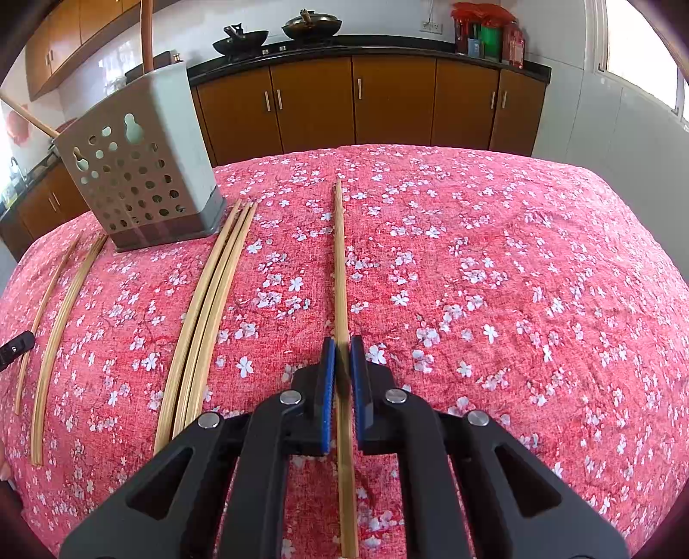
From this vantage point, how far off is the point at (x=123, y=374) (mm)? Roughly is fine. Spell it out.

one hundred sixteen millimetres

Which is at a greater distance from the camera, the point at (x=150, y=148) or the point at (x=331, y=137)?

the point at (x=331, y=137)

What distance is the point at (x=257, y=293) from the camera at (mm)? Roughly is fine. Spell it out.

one hundred fifty-five millimetres

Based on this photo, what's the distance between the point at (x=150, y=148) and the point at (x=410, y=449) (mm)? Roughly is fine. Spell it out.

two hundred fifteen millimetres

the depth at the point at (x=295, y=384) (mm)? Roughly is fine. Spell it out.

eighty-six millimetres

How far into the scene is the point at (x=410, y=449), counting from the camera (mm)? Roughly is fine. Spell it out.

fifty-three millimetres

